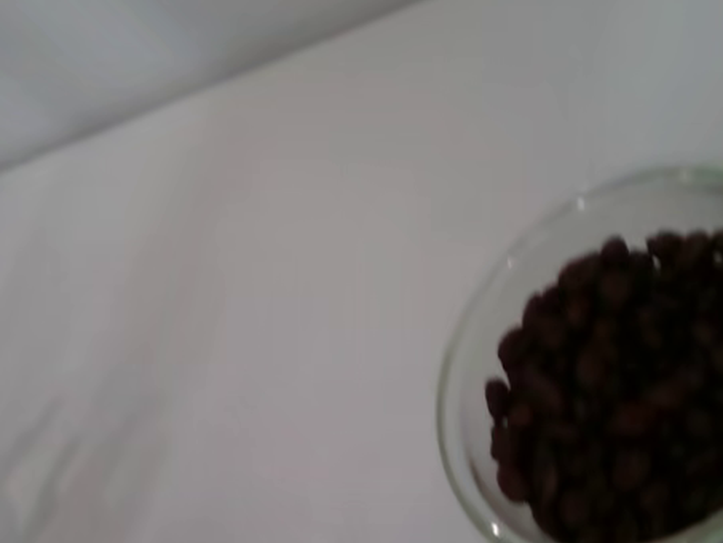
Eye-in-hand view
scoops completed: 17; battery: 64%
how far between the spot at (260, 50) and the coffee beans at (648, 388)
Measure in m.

0.42 meters

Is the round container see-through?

Yes, it's clear.

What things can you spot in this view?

A clear round dish and small dark brown pieces

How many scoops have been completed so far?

17 scoops

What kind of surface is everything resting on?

A plain, whitish flat surface

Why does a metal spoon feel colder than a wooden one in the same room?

Metal conducts heat away from your hand faster than wood does.

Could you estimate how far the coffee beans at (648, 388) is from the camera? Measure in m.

0.19 meters

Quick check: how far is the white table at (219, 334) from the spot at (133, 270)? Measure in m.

0.12 meters

